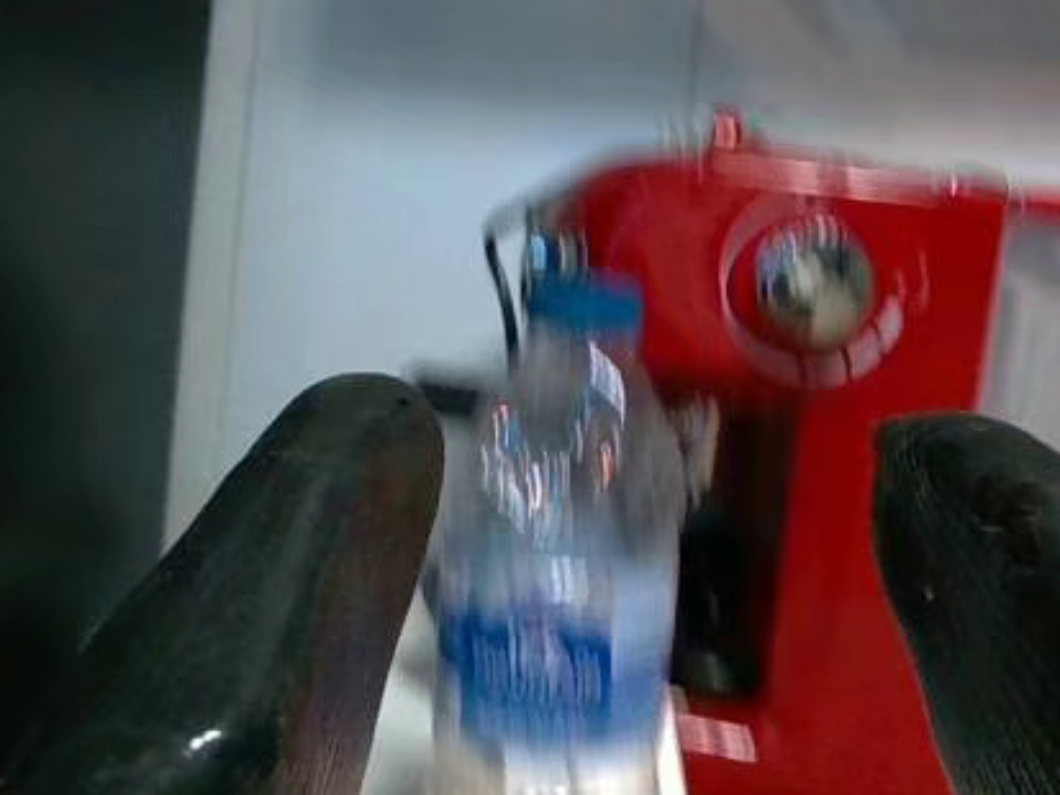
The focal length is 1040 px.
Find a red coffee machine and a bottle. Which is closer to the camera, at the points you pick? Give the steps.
Red coffee machine: at (830, 296), depth ≈ 42.0 cm
Bottle: at (560, 555), depth ≈ 25.3 cm
Compare the depths: 25.3 < 42.0
Closer to the camera: bottle
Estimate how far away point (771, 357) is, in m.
0.427
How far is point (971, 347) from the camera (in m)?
0.421
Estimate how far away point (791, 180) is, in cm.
42.5
